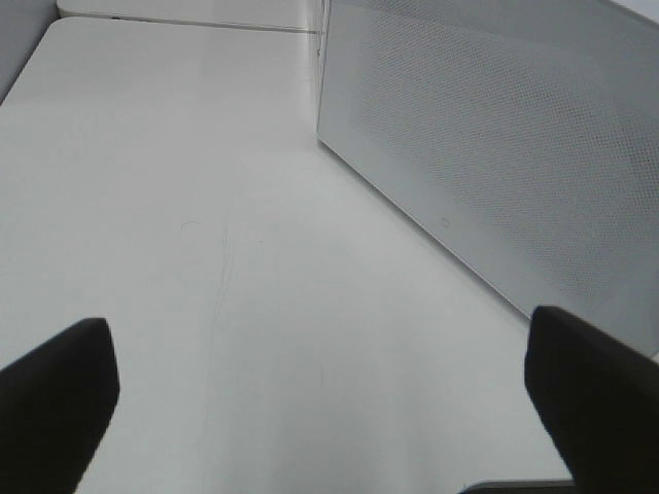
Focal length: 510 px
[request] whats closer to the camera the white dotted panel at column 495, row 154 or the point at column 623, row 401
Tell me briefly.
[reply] The point at column 623, row 401 is closest.
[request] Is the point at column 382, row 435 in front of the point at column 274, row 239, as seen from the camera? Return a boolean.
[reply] True
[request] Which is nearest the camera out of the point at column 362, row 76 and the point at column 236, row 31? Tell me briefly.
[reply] The point at column 362, row 76 is closer.
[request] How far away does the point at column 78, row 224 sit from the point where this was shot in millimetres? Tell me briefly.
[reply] Close to 458 mm.
